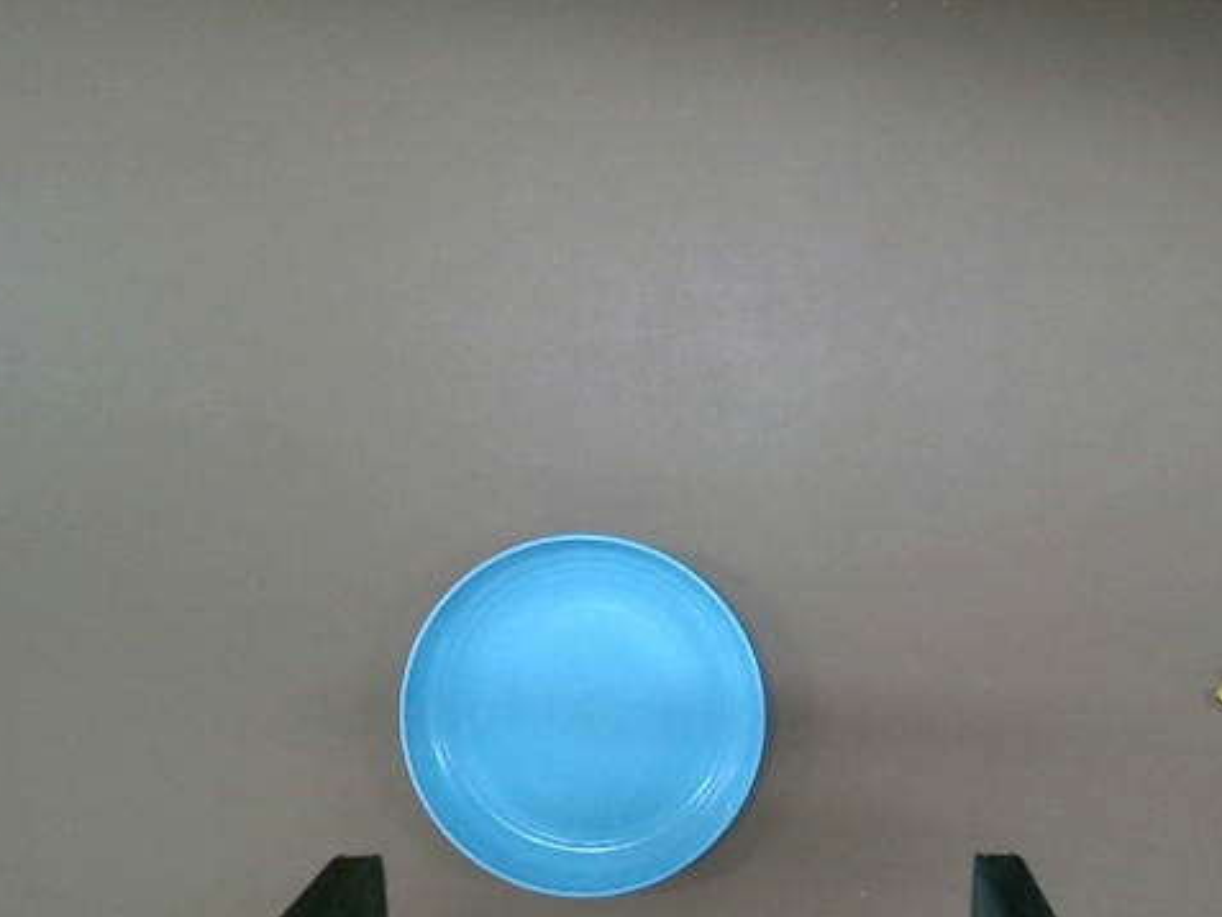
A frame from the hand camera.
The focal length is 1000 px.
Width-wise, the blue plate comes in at 20.0 centimeters.
